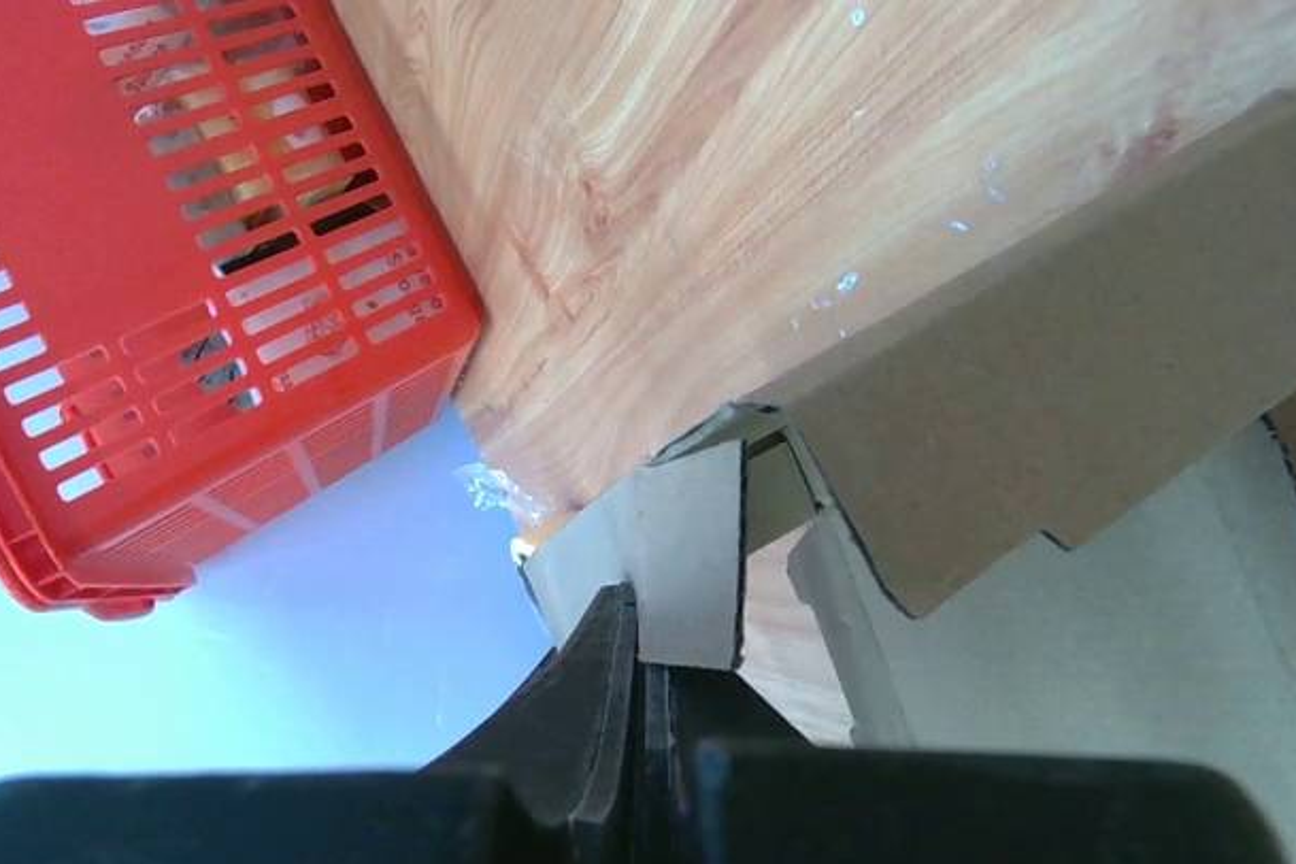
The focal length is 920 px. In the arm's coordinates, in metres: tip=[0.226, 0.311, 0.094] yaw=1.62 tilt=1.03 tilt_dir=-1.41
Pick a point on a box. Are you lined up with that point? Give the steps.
Box: pixel (1018, 456)
Where the gripper would land if lowered vertically: (996, 406)
Offset right in the image ≈ 0.035 m
Offset up in the image ≈ 0.061 m (measured in the arm's xy plane; from this camera angle, the point appears below the landing spot)
Image right, in the arm's axes = (cos(yaw), sin(yaw)) = (cos(1.62), sin(1.62)) = (-0.049, 0.999)
Image up, in the arm's axes = (-sin(yaw), cos(yaw)) = (-0.999, -0.049)
Move = offset right × image right + offset up × image up = 0.035 × (-0.049, 0.999) + 0.061 × (-0.999, -0.049) = (-0.063, 0.032) m
New position = tip + move = (0.226, 0.311) + (-0.063, 0.032) = (0.163, 0.343) m
Distance to move = √((-0.063)² + 0.032²) = 0.071 m
Lined up (within 0.02 m)? 0.071 ≥ 0.02, so no
